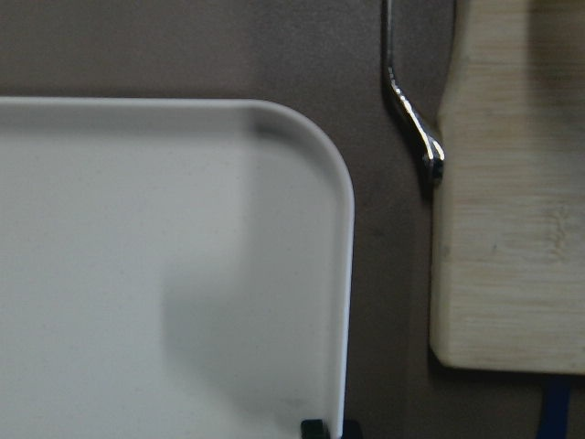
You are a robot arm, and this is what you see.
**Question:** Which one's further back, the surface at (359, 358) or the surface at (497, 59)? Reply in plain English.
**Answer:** Of the surface at (359, 358) and the surface at (497, 59), the one sitting further away is the surface at (359, 358).

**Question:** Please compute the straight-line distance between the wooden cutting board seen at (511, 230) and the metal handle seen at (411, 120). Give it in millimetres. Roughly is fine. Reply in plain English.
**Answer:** The metal handle seen at (411, 120) lies at a distance from the wooden cutting board seen at (511, 230) of about 47 mm.

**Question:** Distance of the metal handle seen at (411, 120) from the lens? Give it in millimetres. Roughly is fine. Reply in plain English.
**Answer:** The metal handle seen at (411, 120) has a depth from the camera of 142 mm.

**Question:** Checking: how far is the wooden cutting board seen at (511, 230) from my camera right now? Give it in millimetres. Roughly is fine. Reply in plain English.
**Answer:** The wooden cutting board seen at (511, 230) lies at roughly 130 mm from the camera.

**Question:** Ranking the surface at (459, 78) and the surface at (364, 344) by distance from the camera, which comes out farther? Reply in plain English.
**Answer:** In terms of distance to the camera, between the surface at (459, 78) and the surface at (364, 344) the larger belongs to the surface at (364, 344).

